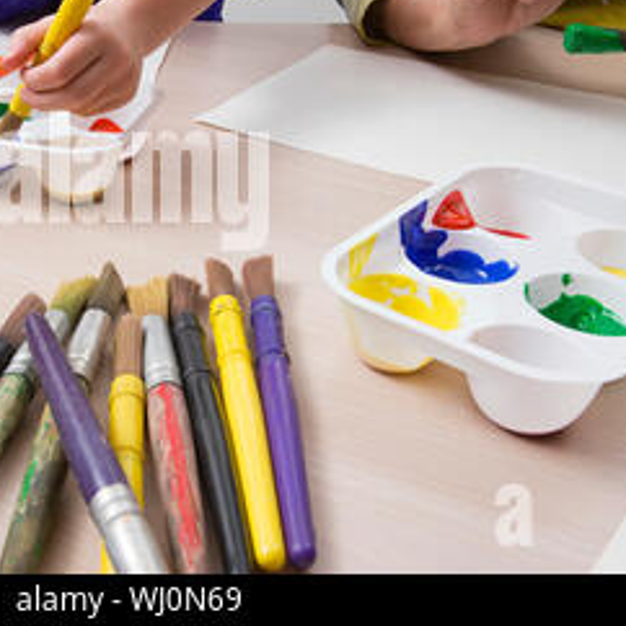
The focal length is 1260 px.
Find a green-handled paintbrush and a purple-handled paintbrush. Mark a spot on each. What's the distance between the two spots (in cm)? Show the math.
Green-handled paintbrush: at (47, 435), depth ~ 54.7 cm
Purple-handled paintbrush: at (280, 412), depth ~ 56.0 cm
Difference in the image plane ~ 10.3 cm
Depth difference = 56.0 - 54.7 = 1.3 cm
Straight-line distance = sqrt(difference in the image plane**2 + depth difference**2) = sqrt(10.3**2 + 1.3**2) = 10.4 cm
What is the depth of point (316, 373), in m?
0.605
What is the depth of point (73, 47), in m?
0.749
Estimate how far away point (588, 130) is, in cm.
84.2
